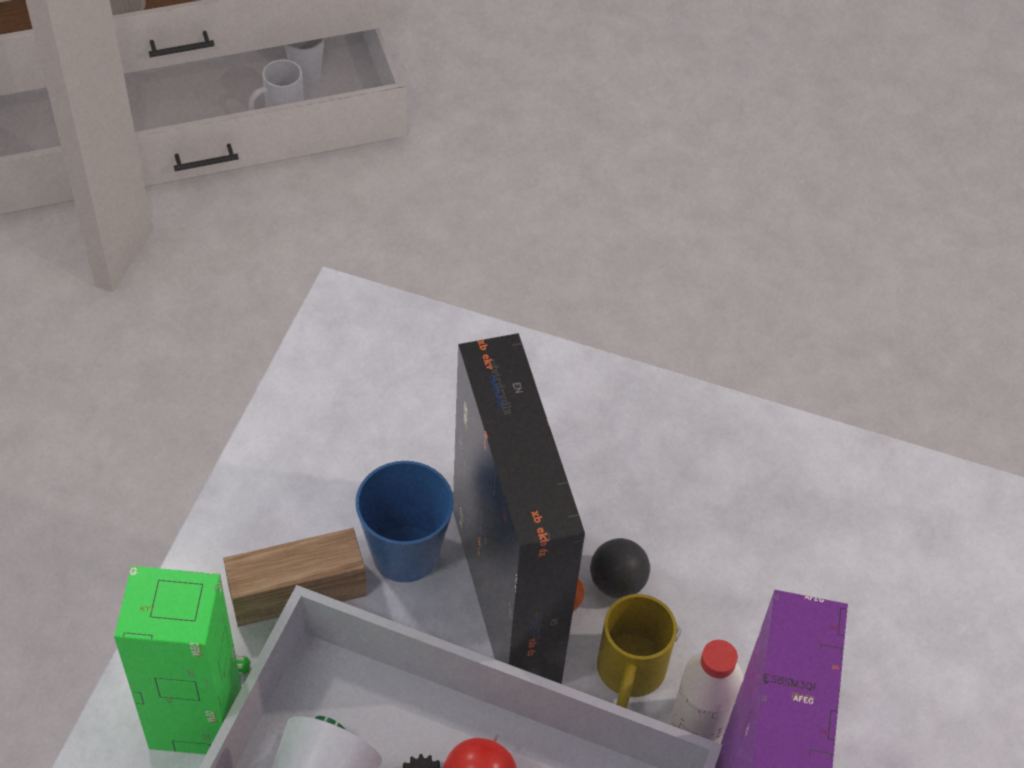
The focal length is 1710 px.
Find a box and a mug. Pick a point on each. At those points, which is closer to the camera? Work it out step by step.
Box: pixel (178, 656), depth ~ 135.5 cm
Mug: pixel (636, 636), depth ~ 159.3 cm
Depths: 135.5 < 159.3
Answer: box
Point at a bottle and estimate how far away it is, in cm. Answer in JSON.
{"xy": [708, 691], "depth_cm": 145.3}
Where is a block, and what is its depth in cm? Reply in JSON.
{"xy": [290, 567], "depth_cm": 156.1}
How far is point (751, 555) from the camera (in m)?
1.654
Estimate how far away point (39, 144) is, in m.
2.991
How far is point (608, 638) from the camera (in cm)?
150.9
